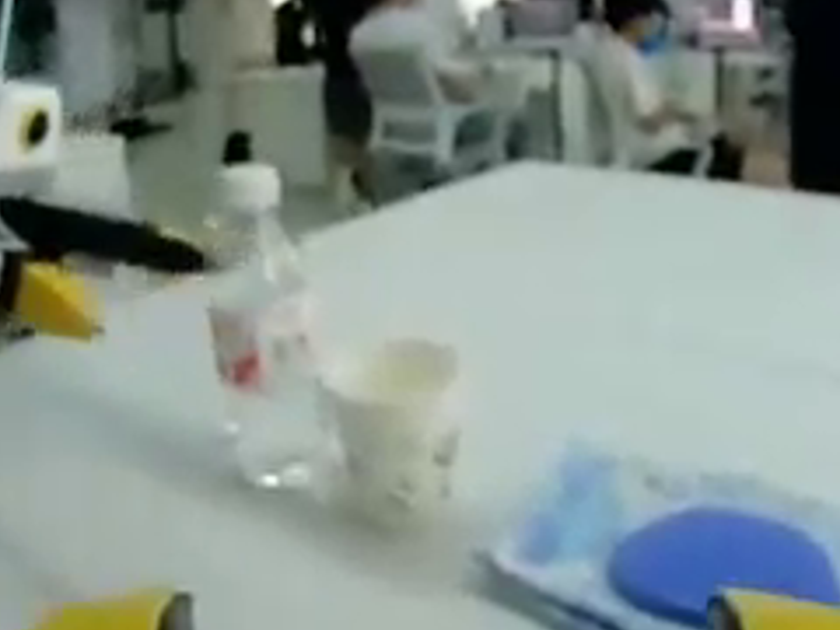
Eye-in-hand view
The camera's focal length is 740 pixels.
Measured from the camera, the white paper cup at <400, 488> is 361 millimeters away.
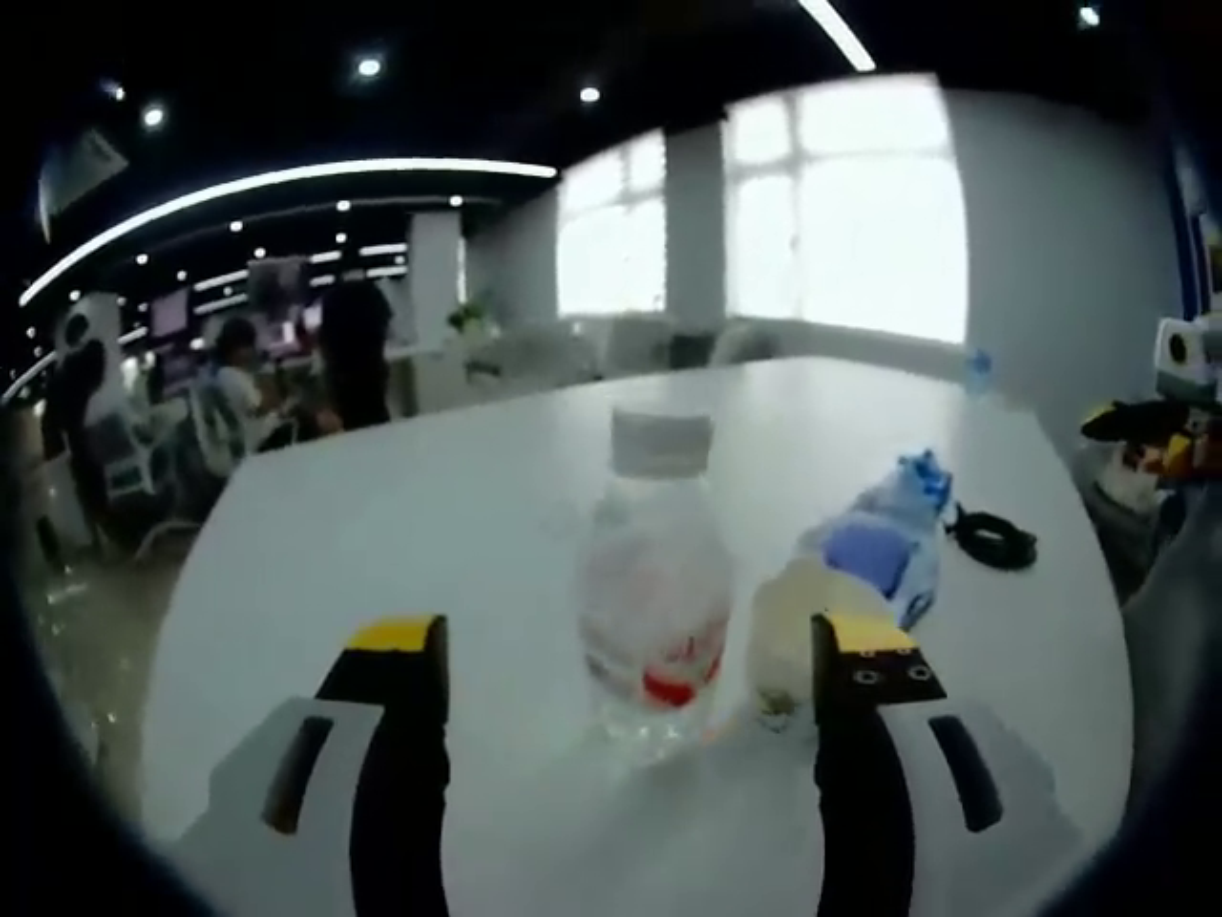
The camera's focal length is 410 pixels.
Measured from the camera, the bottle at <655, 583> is 120 millimeters away.
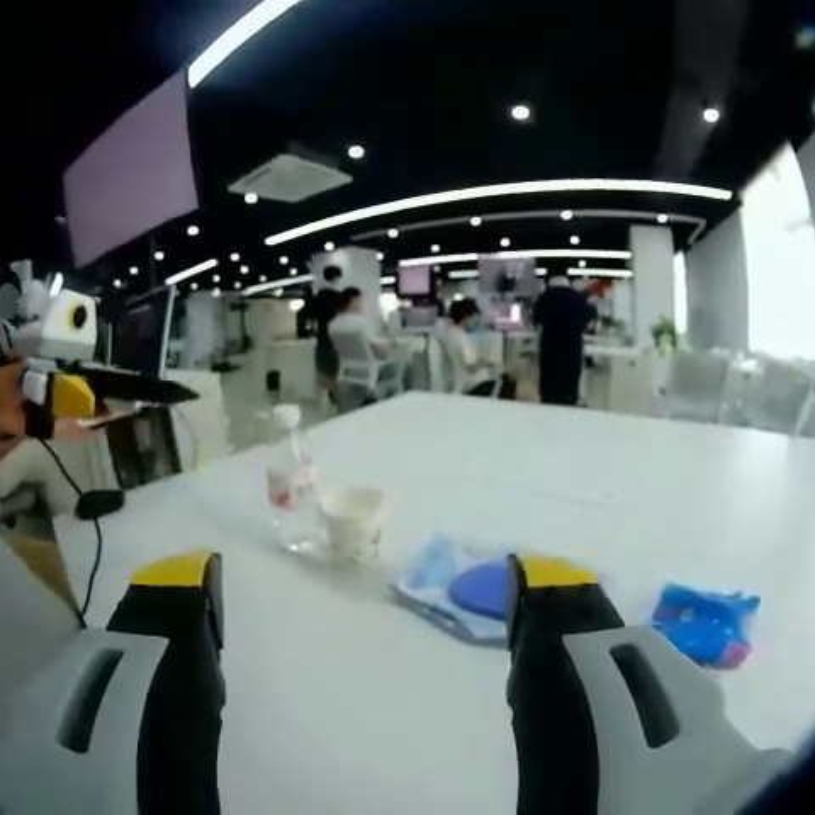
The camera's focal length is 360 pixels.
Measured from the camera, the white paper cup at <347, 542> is 362 millimeters away.
